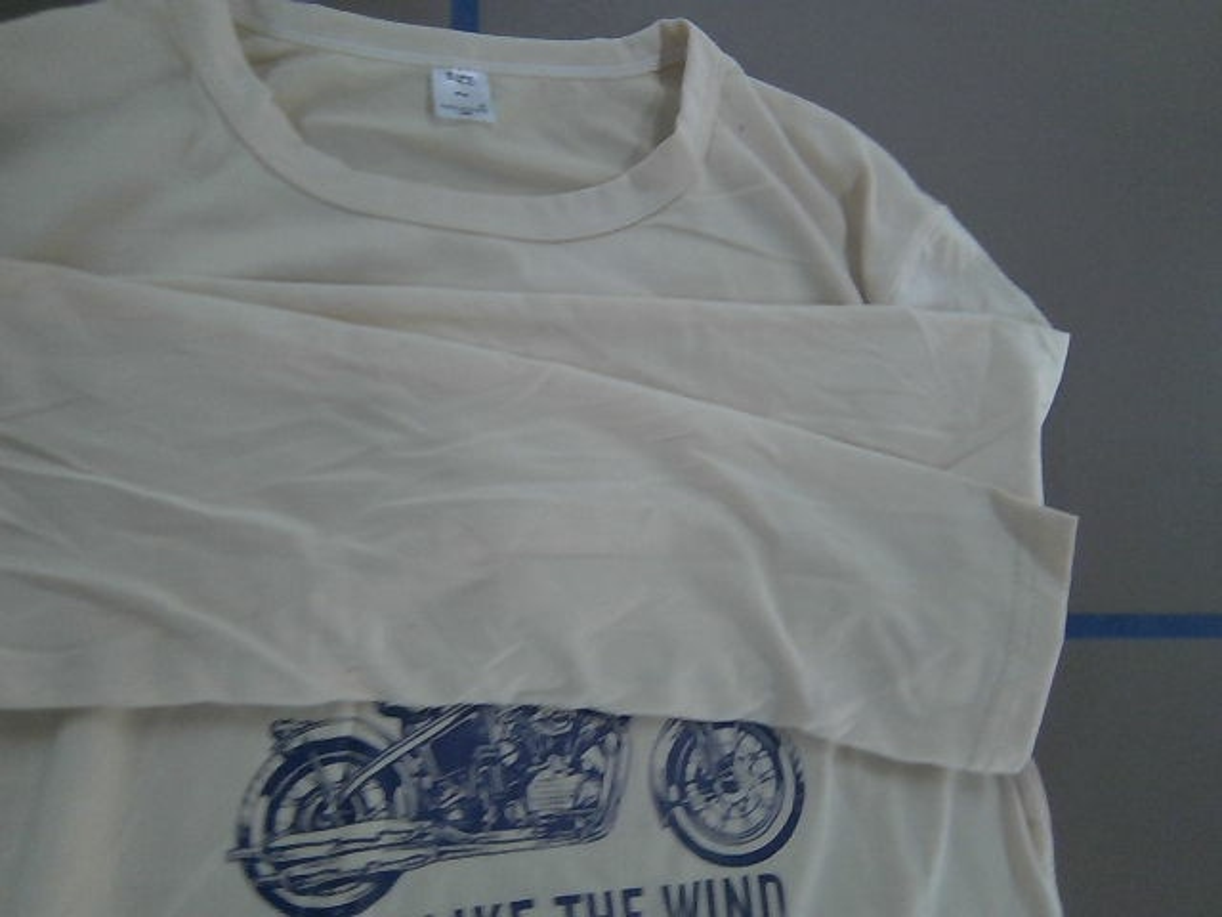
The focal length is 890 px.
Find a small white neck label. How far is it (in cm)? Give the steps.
Pixel: (461, 90)
Edge pixels: (434, 94), (489, 94)
Span in the image = 489 - 434 = 55 px
Physical span: about 2.0 cm
Depth = focal length * physical span / span in the image = 890 * 2.0 / 55 = 32.4 cm
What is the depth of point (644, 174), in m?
0.335
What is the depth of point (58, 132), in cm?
27.9
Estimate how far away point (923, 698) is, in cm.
32.0
